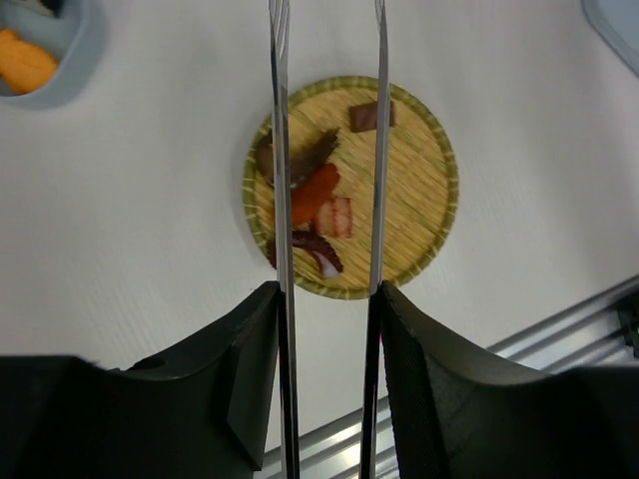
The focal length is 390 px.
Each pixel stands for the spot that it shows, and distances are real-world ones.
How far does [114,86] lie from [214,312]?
0.192 m

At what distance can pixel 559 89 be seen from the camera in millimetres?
359

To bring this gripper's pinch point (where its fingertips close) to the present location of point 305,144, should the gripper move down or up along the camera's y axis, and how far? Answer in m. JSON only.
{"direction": "up", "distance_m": 0.095}

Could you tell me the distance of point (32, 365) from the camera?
0.035 m

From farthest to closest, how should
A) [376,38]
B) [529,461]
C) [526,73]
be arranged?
[526,73] > [376,38] > [529,461]

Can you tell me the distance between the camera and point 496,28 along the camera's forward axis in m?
0.341

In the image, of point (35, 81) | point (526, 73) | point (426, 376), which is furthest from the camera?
point (526, 73)

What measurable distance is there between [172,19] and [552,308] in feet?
1.403

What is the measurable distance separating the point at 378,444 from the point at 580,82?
0.391 metres

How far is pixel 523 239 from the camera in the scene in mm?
371

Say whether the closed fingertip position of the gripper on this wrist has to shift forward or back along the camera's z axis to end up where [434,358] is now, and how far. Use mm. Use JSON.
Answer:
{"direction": "back", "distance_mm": 73}

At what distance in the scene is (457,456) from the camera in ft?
0.208

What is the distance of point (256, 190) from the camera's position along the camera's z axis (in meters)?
0.302

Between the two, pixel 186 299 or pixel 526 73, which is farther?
pixel 526 73

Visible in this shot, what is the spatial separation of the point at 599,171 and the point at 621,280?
118 mm

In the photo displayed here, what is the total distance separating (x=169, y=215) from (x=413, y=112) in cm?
21.4

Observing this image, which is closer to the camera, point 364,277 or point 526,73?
point 364,277

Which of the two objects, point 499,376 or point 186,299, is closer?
point 499,376

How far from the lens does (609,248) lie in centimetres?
39.1

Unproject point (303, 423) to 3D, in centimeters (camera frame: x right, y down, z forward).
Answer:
(-2.0, 16.7, 35.2)

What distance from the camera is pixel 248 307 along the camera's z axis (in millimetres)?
116

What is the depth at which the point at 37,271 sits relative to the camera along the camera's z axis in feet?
0.976

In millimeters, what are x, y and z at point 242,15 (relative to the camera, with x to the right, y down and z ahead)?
(-64, -175, 302)

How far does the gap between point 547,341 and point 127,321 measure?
394 millimetres

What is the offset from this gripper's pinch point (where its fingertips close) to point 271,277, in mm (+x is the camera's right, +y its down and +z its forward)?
(-46, 13, 181)

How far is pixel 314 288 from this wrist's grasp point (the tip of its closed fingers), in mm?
169

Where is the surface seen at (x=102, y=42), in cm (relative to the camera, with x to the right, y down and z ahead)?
(-16.5, -14.7, 28.6)
